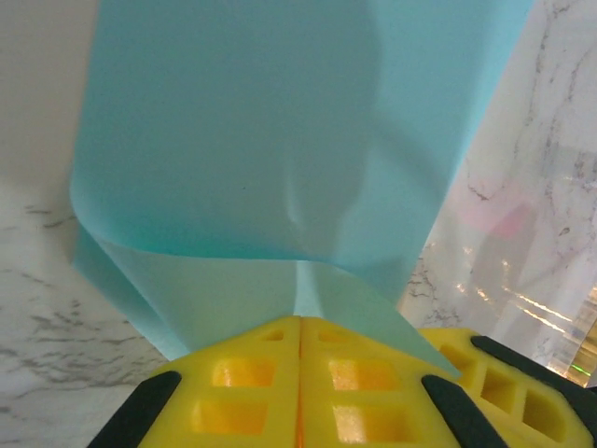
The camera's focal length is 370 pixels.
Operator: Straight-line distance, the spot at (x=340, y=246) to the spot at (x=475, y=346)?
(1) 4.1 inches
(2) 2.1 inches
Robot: (2)
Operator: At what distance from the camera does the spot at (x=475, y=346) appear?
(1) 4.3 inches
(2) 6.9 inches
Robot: (1)
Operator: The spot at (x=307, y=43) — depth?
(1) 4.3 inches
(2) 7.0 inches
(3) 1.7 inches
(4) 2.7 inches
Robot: (4)
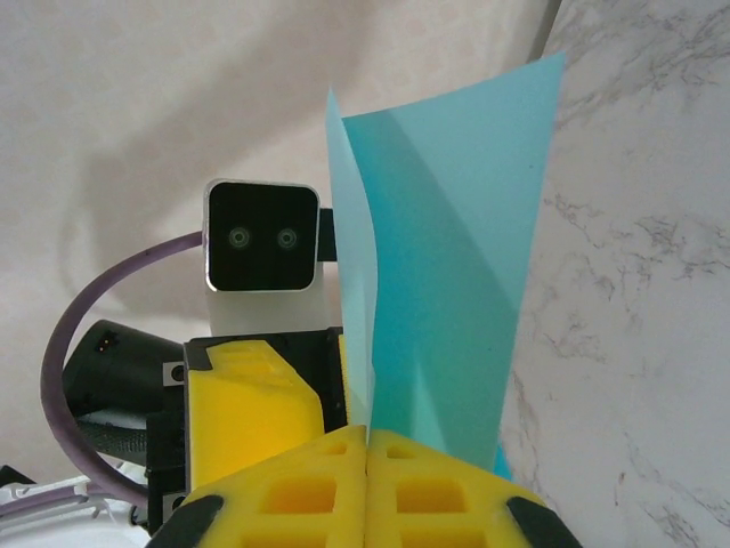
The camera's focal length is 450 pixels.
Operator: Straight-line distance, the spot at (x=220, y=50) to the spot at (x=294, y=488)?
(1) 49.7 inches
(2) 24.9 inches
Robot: (2)
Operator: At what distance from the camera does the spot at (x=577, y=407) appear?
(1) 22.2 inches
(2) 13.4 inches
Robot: (2)
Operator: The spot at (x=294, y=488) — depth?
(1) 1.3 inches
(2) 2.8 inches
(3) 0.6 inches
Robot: (2)
